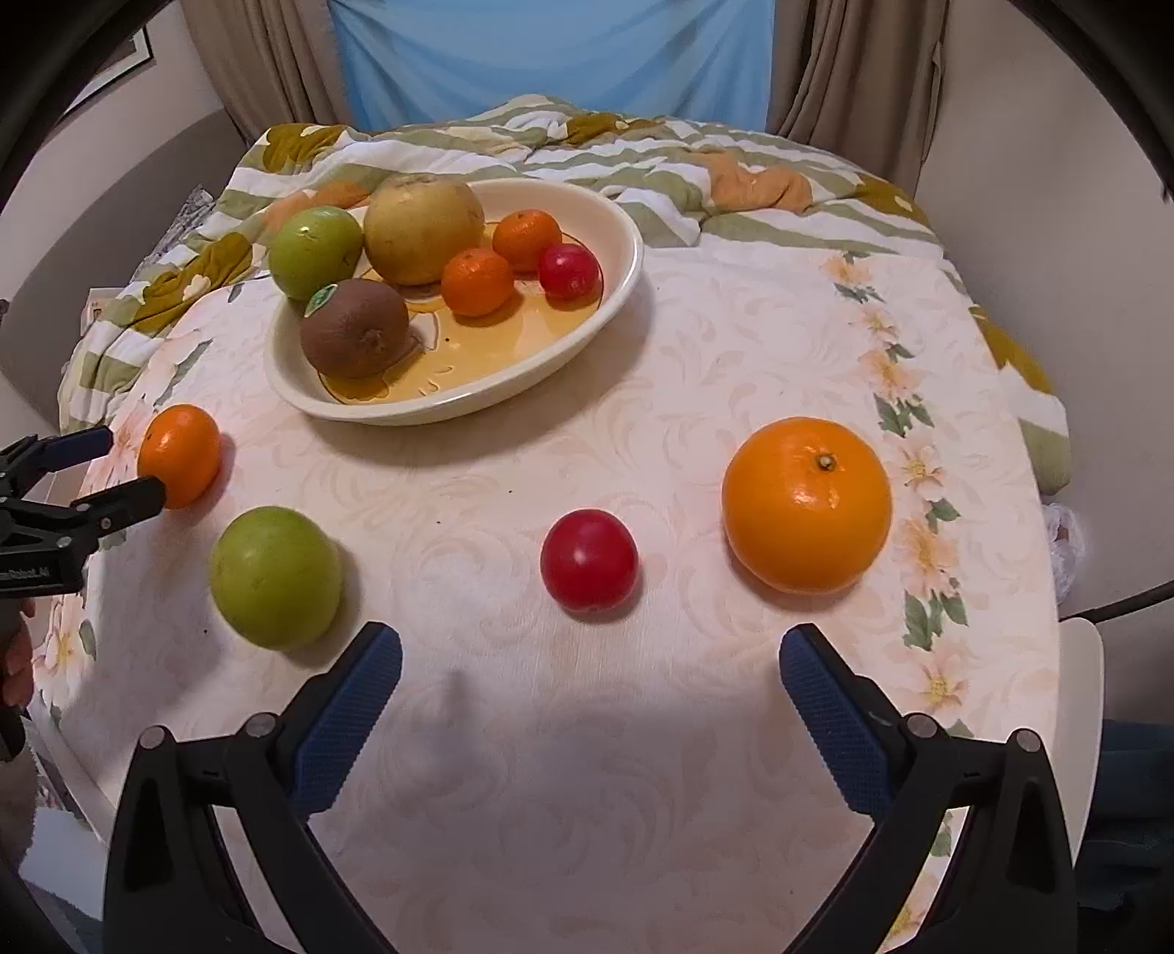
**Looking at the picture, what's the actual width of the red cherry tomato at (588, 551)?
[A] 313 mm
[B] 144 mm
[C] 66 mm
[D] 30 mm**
D

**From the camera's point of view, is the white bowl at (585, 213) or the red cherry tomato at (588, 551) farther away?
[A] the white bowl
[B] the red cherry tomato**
A

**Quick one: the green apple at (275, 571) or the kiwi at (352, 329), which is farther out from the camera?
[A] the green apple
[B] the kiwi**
B

